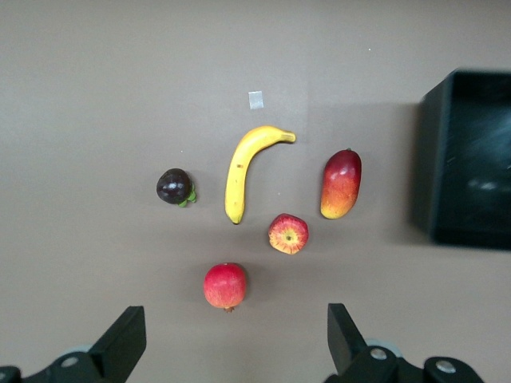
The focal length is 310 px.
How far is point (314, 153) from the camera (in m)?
0.56
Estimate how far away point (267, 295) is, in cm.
59.3
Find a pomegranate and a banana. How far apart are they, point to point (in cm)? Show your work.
Pomegranate: pixel (225, 286), depth ≈ 52.6 cm
Banana: pixel (243, 169), depth ≈ 53.2 cm
Offset across the image ≈ 20.1 cm
Depth offset = 53.2 − 52.6 = 0.6 cm
Total distance = √(offset across the image² + depth offset²) = √(20.1² + 0.6²) = 20.1 cm
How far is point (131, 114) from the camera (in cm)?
55.9
